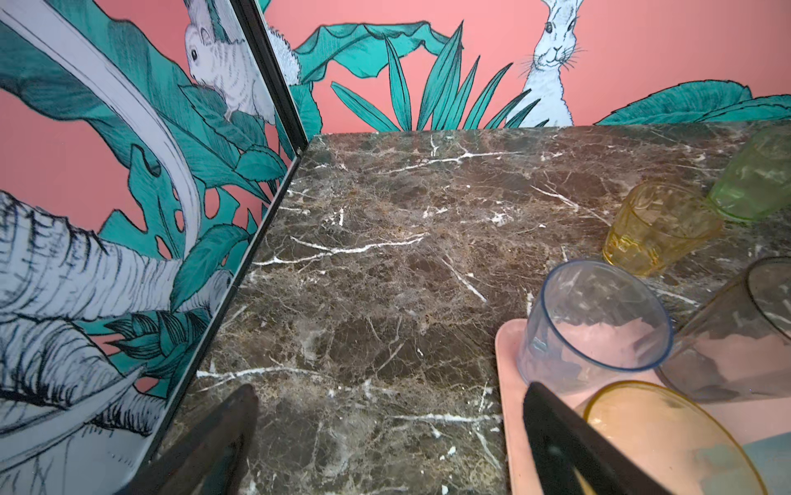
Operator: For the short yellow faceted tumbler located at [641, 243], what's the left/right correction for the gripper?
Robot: For the short yellow faceted tumbler located at [641, 243]: 30.5 centimetres right.
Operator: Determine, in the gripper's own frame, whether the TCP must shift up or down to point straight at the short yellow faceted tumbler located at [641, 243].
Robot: To aim directly at the short yellow faceted tumbler located at [641, 243], the end effector must shift, in its own frame, down.
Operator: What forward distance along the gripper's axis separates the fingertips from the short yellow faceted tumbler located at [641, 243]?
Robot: 22.7 centimetres in the pointing direction.
